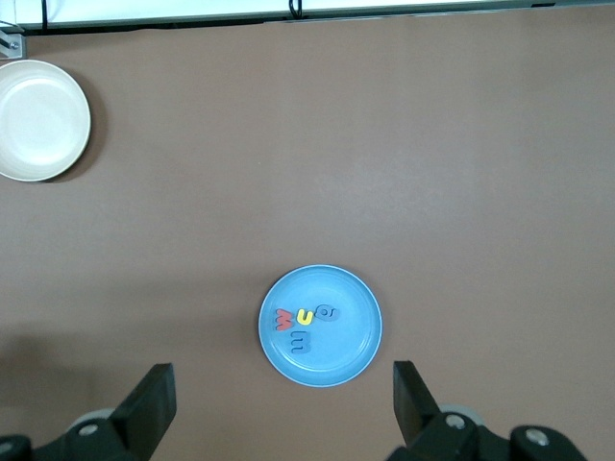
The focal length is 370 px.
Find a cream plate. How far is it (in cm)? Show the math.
Position in the image: (37, 119)
Opposite edges: (46, 62), (46, 180)
Size in the image = 180 − 62 = 118 px
Real size ≈ 19.5 cm
Depth = focal length × real size ÷ size in the image = 370 × 19.5 ÷ 118 = 61.1 cm
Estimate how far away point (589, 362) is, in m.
0.61
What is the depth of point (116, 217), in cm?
62.9
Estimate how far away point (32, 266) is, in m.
0.63
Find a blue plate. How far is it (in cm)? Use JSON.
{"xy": [345, 345], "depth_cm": 61.3}
